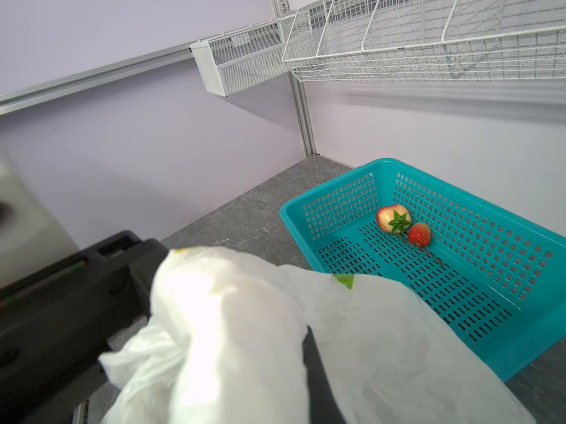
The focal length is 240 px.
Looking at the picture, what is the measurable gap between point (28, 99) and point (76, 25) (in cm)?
16.7

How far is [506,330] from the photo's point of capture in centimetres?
29.7

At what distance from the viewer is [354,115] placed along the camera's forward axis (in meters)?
0.639

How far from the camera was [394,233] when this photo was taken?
1.478 ft

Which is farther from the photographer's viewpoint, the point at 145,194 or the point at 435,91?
the point at 145,194

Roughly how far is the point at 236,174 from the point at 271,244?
302 mm

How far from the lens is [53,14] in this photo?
471 millimetres

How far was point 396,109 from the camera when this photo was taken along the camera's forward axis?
525 millimetres

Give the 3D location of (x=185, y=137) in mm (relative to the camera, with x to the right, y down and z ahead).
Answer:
(-264, -192, 657)

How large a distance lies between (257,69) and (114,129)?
1.187ft

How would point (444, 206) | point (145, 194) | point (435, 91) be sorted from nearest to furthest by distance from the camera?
point (444, 206) < point (435, 91) < point (145, 194)

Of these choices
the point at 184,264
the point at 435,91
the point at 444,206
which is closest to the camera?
the point at 184,264

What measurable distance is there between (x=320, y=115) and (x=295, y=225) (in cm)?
44.4

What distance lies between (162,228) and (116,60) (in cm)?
39.5

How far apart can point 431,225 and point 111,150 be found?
28.16 inches

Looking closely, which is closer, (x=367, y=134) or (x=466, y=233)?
(x=466, y=233)

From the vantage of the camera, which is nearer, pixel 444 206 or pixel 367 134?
pixel 444 206

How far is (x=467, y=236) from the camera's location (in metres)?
0.356

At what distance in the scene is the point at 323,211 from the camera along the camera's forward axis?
48.7 cm

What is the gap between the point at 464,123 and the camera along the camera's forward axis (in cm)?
41.8

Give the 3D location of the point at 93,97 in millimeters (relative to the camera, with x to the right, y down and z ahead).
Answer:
(-415, -238, 540)

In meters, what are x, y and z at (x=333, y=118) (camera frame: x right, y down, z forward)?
(0.157, -0.270, 0.714)

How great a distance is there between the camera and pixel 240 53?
636 millimetres
